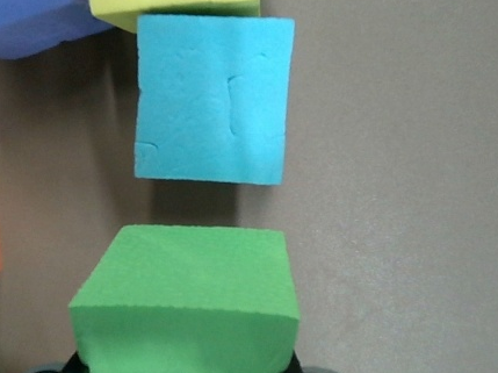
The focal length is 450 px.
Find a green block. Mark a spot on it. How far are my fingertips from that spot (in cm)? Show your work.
Where the fingertips would meet: at (191, 357), depth ~ 16.4 cm
Green block: at (186, 310), depth ~ 12.1 cm
Ahead = object depth - fingertip depth = 12.1 - 16.4 = -4.3 cm
Right of the fingertips ~ 0.1 cm
Down from the fingertips ~ -2.9 cm
Distance = sqrt(ahead**2 + right**2 + down**2) = sqrt((-4.3)**2 + 0.1**2 + (-2.9)**2) = 5.2 cm
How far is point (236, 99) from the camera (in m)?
0.168
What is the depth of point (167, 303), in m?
0.122
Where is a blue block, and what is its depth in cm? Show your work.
Location: (211, 71)
Edge pixels: (211, 180), (216, 16)
Apparent size = sqrt((216 - 211)**2 + (180 - 16)**2) = 164 px
Real size ~ 6.1 cm
Distance from the camera = focal length * real size / apparent size = 450 * 6.1 / 164 = 16.7 cm
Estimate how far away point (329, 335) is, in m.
0.247
